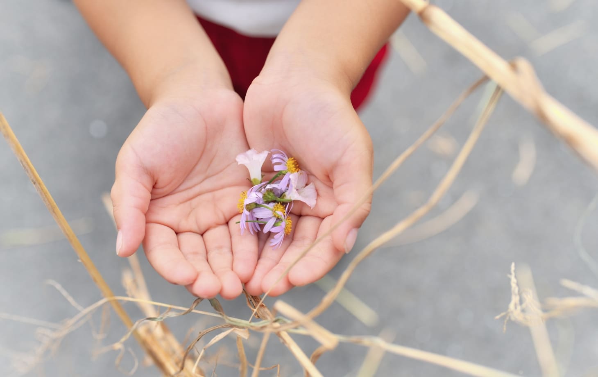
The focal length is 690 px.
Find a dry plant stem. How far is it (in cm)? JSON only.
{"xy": [381, 178], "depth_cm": 36.4}
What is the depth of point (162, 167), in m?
0.520
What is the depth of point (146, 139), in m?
0.516
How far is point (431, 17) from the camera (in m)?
0.346
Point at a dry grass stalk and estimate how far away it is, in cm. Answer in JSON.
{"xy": [413, 214], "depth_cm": 35.1}
